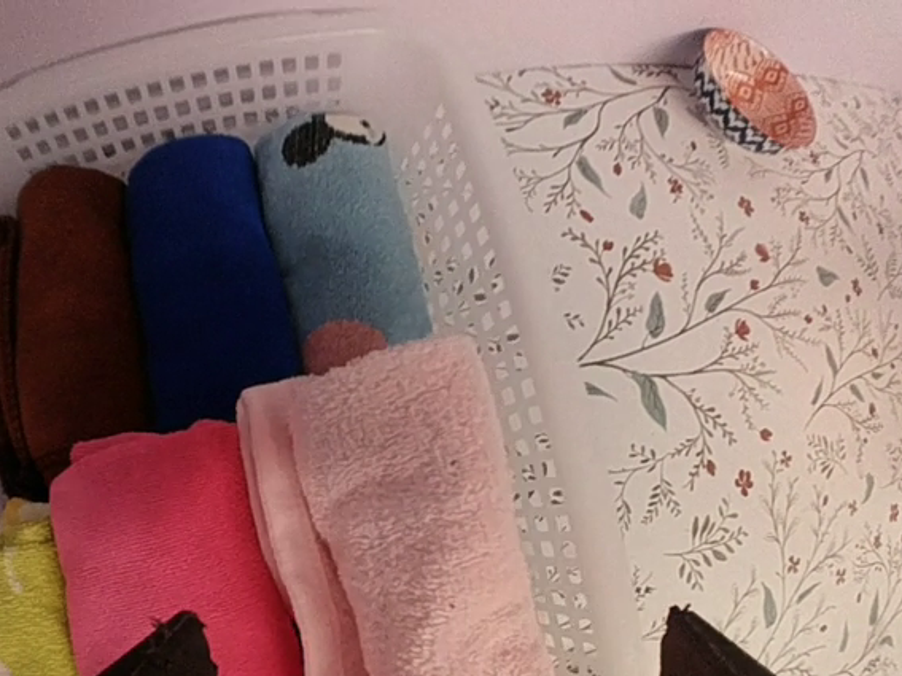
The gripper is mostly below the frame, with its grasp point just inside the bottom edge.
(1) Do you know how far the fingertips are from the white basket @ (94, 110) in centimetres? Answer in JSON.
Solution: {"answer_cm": 25.2}
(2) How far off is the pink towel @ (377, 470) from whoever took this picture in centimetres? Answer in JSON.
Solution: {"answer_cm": 14.9}
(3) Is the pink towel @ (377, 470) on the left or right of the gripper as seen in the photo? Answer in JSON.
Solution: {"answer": "left"}
